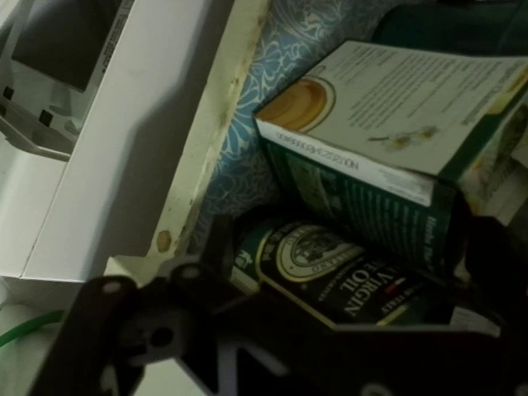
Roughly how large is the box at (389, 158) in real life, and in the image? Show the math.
Physical size: about 12.4 cm
Edges: (263, 148), (526, 169)
Size in the image = sqrt((526 - 263)^2 + (169 - 148)^2) = 264 px
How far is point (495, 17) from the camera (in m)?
0.217
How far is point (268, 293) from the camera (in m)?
0.197
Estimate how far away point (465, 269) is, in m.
0.174
